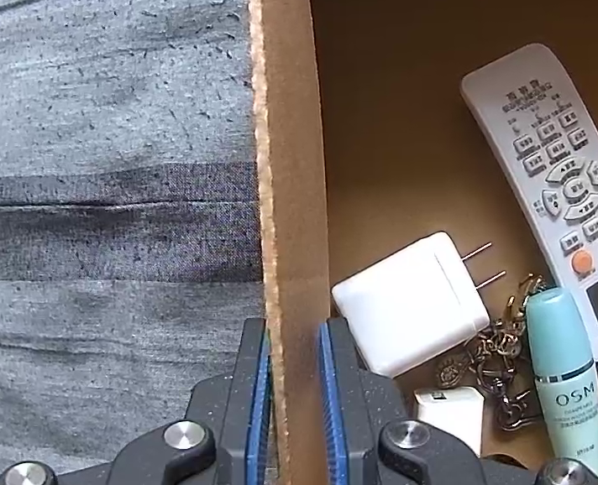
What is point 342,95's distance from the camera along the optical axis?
0.711 ft

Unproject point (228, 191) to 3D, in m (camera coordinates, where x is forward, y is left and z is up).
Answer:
(0.221, 0.031, 0.022)

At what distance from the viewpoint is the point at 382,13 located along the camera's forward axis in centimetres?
21.6

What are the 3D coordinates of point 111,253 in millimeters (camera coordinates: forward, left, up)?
(227, 86, -6)

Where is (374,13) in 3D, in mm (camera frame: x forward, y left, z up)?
(216, -35, 103)

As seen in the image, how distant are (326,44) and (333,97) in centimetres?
2.5

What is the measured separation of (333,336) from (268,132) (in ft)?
0.155

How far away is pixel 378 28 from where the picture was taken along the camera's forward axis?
21.6cm

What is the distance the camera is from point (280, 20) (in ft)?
0.406

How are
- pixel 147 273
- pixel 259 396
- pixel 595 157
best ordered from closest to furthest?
pixel 259 396 → pixel 595 157 → pixel 147 273

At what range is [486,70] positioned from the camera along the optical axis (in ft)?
0.628

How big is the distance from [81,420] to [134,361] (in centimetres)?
4.4

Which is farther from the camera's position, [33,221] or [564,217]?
[33,221]

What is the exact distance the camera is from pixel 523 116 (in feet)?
0.615

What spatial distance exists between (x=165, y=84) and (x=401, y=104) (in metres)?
0.110

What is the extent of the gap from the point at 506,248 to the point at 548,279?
23mm

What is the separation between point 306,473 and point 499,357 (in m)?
0.115

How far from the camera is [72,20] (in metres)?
0.237

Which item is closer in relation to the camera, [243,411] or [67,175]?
[243,411]

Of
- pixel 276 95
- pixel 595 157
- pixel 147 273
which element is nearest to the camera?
pixel 276 95

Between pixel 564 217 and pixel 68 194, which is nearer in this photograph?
pixel 564 217

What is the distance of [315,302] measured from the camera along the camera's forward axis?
13.8 cm

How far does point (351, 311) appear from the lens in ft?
0.617
